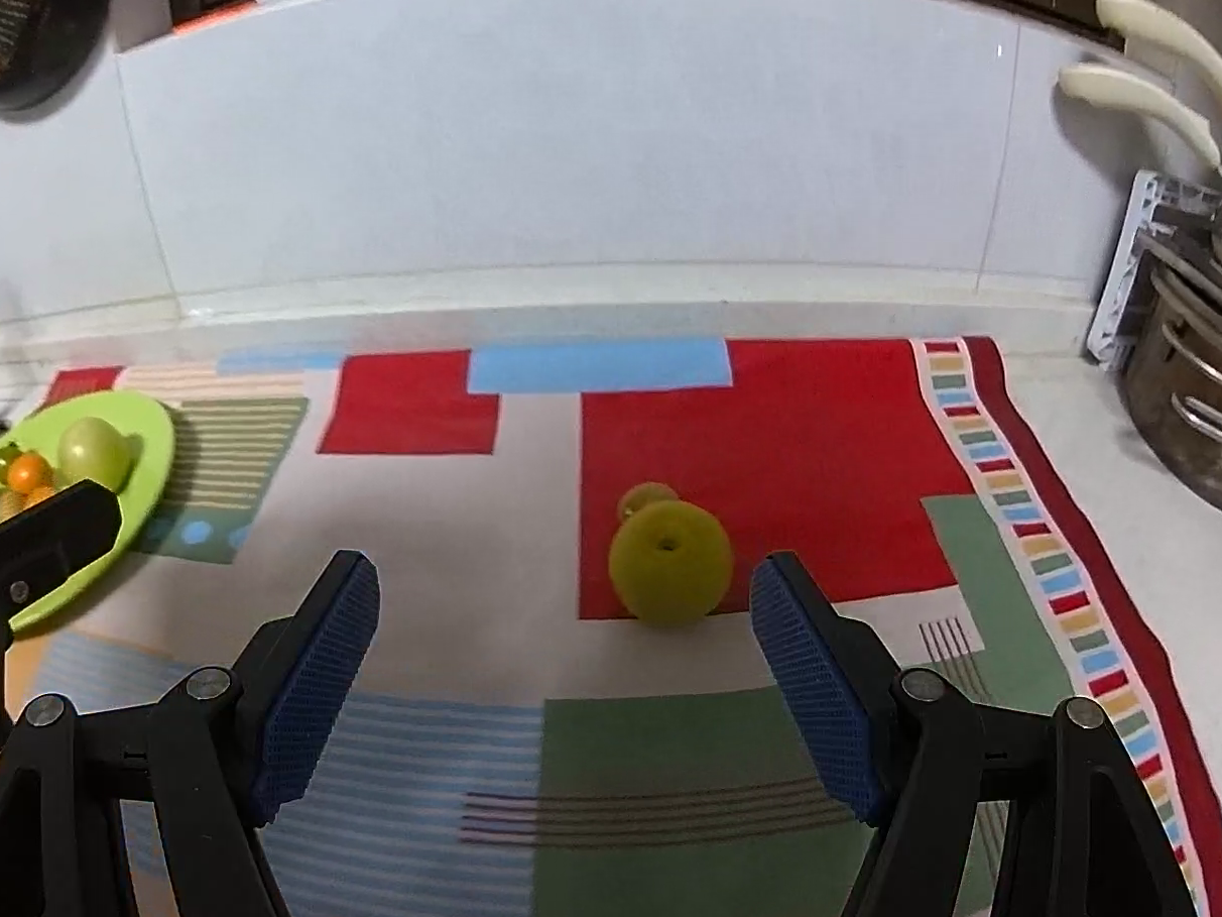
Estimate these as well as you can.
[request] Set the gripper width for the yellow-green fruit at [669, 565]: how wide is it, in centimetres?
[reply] 4.7 centimetres
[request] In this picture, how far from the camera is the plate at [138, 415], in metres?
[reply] 0.350 metres
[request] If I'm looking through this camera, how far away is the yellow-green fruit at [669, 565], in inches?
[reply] 8.7 inches
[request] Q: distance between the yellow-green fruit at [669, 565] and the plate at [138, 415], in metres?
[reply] 0.355 metres
